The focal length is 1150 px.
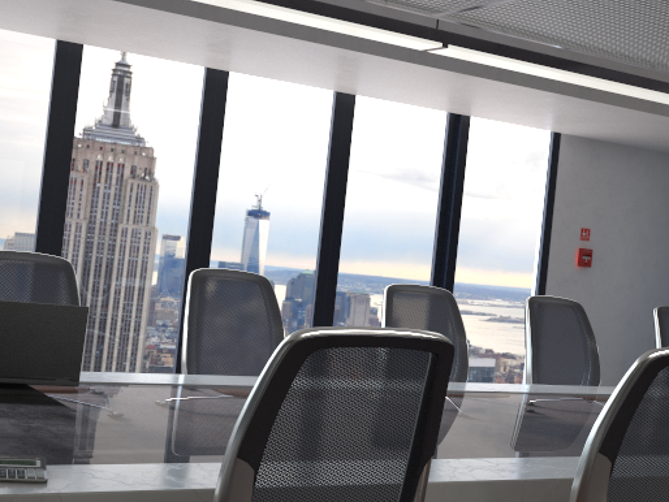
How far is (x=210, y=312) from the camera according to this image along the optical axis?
16.3 feet

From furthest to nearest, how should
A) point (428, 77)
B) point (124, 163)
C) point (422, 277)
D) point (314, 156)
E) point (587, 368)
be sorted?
point (422, 277)
point (314, 156)
point (124, 163)
point (428, 77)
point (587, 368)

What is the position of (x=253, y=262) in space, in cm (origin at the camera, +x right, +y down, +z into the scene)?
(-64, 9, 909)

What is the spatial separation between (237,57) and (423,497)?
5840 millimetres

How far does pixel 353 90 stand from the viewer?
8967 mm

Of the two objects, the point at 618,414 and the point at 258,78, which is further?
the point at 258,78

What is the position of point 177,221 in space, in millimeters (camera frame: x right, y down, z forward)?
(-1180, -222, 8746)

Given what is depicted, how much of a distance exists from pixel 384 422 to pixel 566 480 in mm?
899

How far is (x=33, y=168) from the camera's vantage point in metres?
8.18

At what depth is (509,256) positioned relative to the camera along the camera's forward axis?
1032cm

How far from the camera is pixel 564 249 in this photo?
1060 centimetres

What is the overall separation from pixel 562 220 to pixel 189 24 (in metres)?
4.88

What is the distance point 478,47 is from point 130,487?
4351 millimetres

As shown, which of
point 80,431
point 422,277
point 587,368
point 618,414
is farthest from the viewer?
point 422,277

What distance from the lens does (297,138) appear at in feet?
30.3

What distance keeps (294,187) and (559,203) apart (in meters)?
2.71

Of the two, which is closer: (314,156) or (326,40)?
(326,40)

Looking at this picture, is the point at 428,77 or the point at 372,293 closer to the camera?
the point at 428,77

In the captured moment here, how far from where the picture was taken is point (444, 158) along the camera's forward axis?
32.7 feet

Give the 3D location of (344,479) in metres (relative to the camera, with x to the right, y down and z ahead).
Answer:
(0.02, 0.48, 2.42)

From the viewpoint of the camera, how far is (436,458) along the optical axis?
3246 mm

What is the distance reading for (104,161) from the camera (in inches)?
332

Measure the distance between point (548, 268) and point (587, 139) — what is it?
1.27 m
